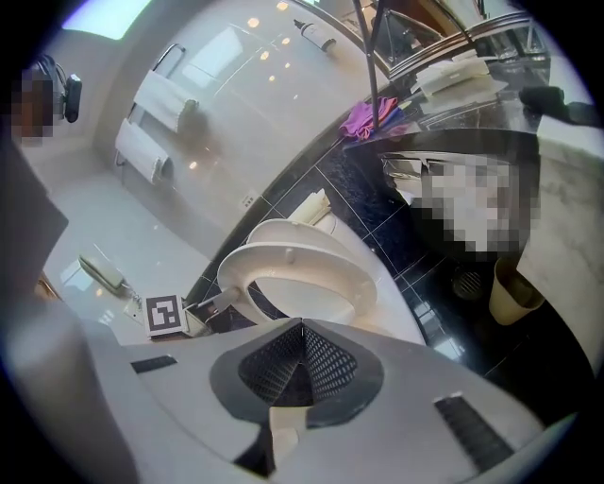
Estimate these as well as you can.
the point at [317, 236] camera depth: 401 millimetres
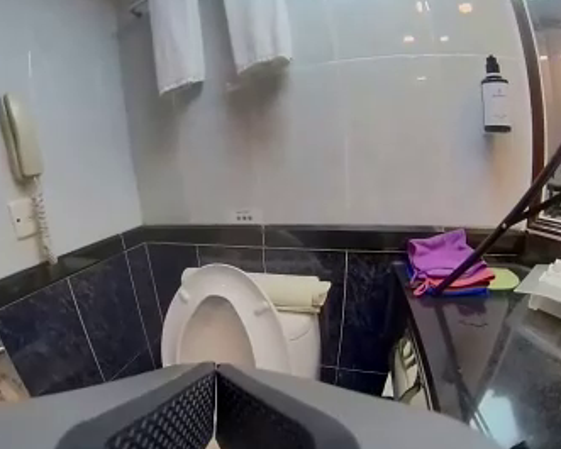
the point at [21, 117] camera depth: 356 millimetres
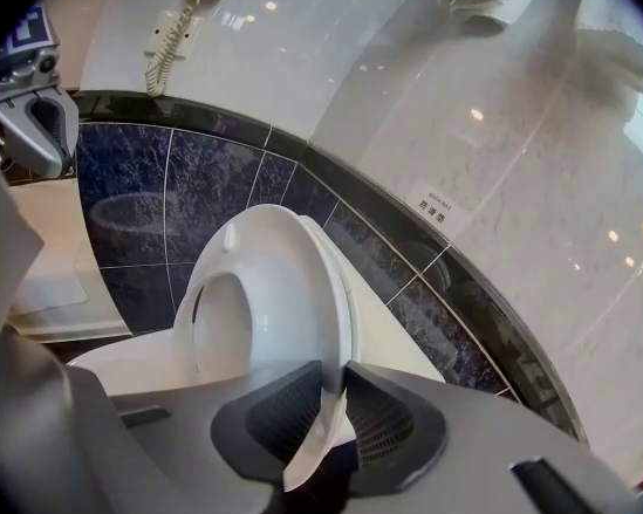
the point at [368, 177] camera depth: 328 millimetres
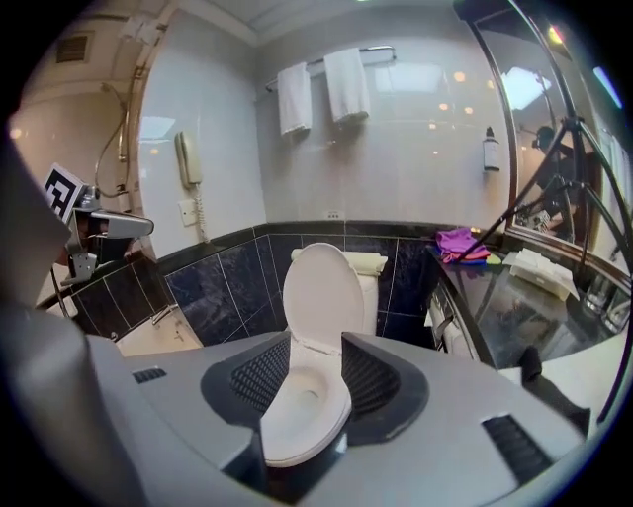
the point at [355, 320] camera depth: 516 millimetres
